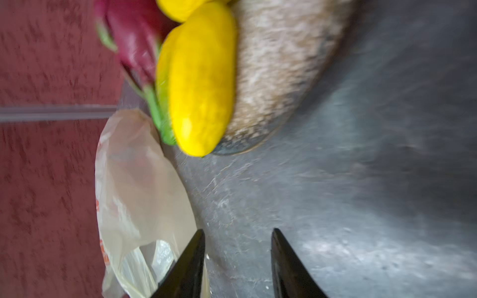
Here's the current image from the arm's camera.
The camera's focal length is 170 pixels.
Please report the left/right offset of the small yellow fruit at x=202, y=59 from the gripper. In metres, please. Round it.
From here, 0.03 m left.
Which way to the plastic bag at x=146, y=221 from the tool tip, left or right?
Should be left.
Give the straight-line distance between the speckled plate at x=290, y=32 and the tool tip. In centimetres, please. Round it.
The speckled plate at x=290, y=32 is 13 cm away.
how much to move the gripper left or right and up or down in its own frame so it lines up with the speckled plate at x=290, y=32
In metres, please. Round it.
It's 0.04 m right and 0.10 m up in the gripper's frame.
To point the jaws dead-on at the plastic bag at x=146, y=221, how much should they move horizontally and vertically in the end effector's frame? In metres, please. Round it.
The in-plane displacement from the gripper axis to the plastic bag at x=146, y=221 amounts to 0.13 m left and 0.12 m down.
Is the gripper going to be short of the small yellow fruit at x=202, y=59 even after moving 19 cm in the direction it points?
No
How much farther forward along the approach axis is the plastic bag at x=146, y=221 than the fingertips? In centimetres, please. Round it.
Approximately 11 cm.
